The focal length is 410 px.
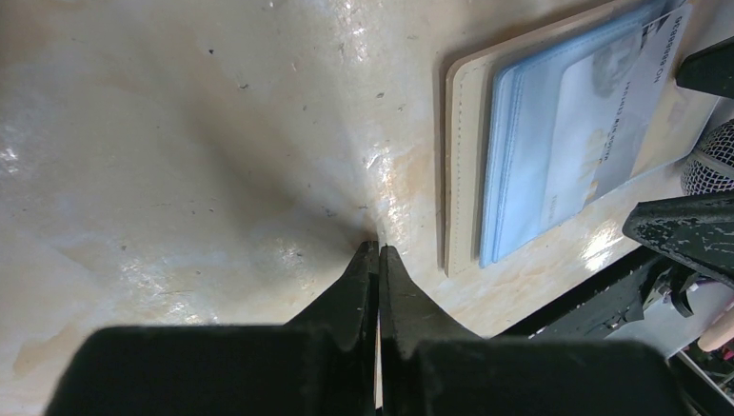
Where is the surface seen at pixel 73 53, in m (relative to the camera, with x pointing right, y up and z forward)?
(-0.053, 0.028, 0.075)

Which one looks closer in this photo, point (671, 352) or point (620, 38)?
point (620, 38)

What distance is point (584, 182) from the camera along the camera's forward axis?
0.569ft

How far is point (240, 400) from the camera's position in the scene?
0.03m

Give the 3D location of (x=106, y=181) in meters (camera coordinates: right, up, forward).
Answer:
(-0.058, 0.006, 0.092)

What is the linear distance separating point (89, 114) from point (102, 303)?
0.185ft

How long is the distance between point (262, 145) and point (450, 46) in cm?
5.7

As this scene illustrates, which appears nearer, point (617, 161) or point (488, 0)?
point (488, 0)

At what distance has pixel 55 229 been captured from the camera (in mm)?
94

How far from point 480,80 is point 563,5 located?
0.115 feet

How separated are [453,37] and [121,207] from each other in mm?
94

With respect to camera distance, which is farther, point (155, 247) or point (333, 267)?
point (333, 267)

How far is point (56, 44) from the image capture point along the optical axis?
0.07 m

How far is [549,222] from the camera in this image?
18.2 cm

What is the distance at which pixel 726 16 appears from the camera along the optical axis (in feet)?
0.52

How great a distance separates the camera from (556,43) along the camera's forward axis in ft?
0.39

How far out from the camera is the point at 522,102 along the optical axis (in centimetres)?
12.3

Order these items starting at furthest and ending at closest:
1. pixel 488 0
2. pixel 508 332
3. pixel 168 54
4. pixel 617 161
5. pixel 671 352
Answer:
1. pixel 671 352
2. pixel 508 332
3. pixel 617 161
4. pixel 488 0
5. pixel 168 54

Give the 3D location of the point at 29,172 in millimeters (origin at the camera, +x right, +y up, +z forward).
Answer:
(-68, 7, 84)

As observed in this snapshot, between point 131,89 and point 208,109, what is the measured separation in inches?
0.60

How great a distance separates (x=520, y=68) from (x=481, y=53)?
1.2 centimetres

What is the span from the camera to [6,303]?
100 millimetres

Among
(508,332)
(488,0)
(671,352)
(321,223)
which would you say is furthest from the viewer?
(671,352)
